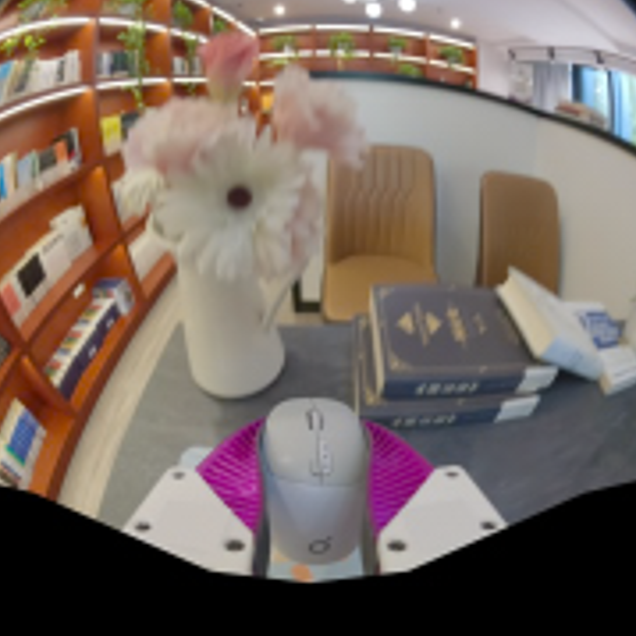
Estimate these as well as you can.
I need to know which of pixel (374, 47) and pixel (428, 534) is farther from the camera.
pixel (374, 47)

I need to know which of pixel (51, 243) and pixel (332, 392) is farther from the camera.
pixel (51, 243)

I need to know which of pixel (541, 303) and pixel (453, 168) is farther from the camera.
pixel (453, 168)

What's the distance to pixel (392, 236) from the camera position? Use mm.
1150 millimetres

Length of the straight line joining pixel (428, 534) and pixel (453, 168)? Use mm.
1337 millimetres

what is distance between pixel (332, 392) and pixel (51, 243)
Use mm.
1431 millimetres

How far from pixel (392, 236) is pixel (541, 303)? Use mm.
873 millimetres

